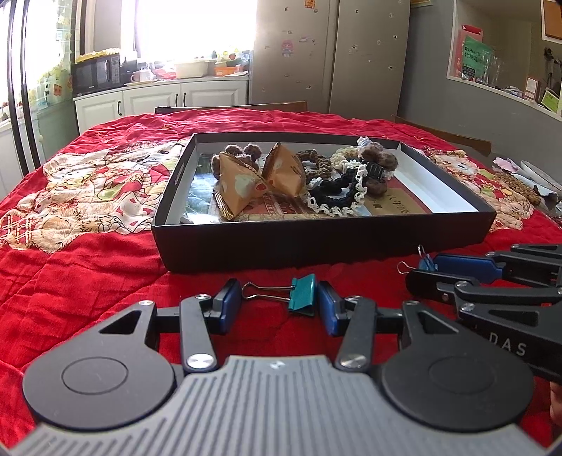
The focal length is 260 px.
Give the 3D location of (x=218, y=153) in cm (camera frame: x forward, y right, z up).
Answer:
(33.7, -8.1, 9.3)

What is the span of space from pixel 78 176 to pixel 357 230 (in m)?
0.374

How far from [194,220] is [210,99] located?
5.363 ft

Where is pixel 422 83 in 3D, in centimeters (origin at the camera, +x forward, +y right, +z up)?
(120.3, 84.3, 81.6)

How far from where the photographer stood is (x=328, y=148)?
0.360 metres

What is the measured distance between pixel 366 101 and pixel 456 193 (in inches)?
52.04

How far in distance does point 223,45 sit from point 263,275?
6.857 ft

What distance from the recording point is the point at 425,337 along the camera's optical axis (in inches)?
2.52

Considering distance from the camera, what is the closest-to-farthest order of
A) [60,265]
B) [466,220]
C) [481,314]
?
[481,314], [60,265], [466,220]

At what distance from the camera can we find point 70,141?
1.521 meters

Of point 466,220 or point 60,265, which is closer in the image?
point 60,265

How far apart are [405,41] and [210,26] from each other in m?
1.475

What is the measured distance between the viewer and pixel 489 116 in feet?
2.612

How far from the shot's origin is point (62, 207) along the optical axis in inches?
9.00

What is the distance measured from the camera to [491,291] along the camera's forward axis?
0.101 meters

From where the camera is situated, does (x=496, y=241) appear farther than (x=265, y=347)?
Yes

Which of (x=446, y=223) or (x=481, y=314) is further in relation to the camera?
(x=446, y=223)

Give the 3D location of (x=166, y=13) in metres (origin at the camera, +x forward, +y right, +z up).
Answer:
(1.488, -0.927, 1.730)

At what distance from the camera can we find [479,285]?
11.3cm

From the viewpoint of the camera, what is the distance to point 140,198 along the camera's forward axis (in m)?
0.255

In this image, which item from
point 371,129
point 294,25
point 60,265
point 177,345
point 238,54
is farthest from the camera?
point 238,54

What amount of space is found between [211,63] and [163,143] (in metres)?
1.628

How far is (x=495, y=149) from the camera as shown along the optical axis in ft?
2.604
